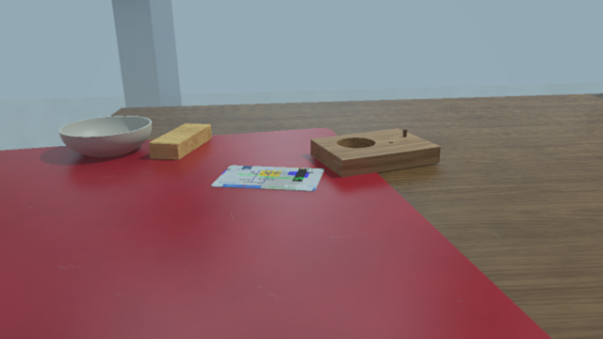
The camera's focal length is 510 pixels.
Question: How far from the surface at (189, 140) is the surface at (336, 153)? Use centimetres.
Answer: about 16 centimeters

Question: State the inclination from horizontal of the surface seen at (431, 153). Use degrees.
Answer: about 90 deg

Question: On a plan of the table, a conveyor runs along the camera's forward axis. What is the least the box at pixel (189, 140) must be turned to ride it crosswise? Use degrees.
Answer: about 76 deg

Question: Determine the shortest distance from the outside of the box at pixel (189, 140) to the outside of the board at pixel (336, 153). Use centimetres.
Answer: about 12 centimeters

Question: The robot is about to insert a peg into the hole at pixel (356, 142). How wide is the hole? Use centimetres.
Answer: about 4 centimeters

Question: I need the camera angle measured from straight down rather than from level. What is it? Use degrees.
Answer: about 71 deg

